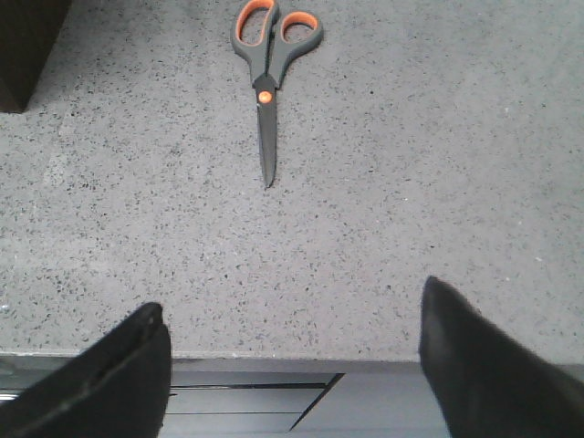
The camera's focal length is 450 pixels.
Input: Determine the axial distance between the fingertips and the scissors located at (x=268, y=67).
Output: The scissors located at (x=268, y=67) is 290 mm ahead.
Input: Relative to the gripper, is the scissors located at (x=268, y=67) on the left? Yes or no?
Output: Yes.
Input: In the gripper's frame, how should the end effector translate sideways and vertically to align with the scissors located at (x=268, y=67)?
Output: You'd move 22 mm to the left and 49 mm up.
